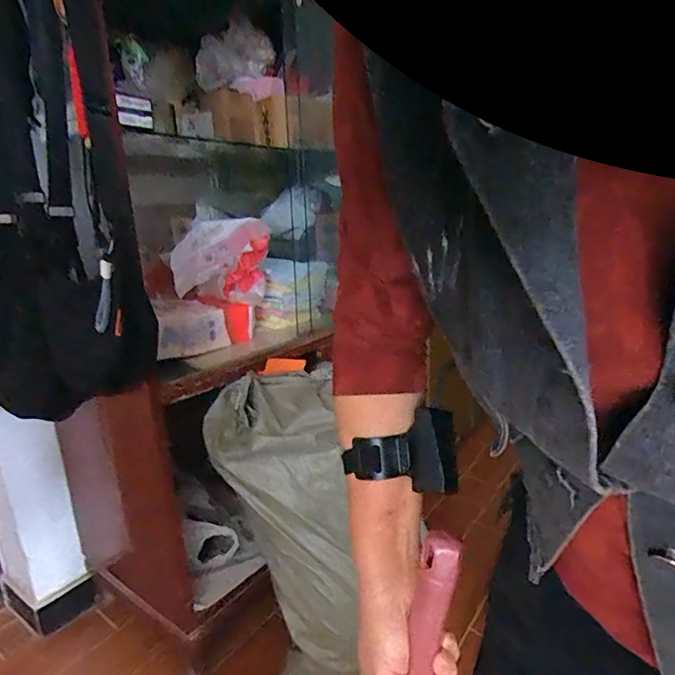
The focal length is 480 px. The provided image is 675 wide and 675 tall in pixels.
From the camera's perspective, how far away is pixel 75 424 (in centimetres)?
132.2

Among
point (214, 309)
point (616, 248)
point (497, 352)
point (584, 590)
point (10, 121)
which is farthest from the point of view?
point (214, 309)

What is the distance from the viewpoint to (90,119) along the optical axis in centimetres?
69.8

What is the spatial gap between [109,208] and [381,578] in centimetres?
65.8

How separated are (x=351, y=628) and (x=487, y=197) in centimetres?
103.8

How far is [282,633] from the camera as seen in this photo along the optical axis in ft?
3.942

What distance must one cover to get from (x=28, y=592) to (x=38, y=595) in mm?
31

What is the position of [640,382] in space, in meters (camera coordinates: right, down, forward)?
(0.126, 0.019, 0.198)

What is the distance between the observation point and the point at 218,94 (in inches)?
48.81

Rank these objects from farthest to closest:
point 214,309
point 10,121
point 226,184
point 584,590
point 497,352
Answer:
point 226,184
point 214,309
point 10,121
point 584,590
point 497,352

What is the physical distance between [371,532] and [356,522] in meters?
0.015

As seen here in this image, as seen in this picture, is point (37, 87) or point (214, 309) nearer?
point (37, 87)

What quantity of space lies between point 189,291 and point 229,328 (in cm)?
13.2

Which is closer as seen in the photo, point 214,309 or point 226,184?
point 214,309

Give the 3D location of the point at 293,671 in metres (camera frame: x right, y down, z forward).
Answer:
(-0.101, 0.766, 1.092)

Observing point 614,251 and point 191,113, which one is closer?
point 614,251

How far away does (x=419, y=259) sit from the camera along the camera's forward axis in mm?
278

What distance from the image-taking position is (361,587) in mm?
394

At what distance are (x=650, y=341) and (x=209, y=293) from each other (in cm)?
106.1

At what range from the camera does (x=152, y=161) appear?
1457 mm

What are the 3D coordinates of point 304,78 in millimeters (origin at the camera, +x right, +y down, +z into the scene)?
(-77, -610, 1125)

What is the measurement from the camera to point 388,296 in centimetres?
36.6

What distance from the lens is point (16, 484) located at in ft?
3.925
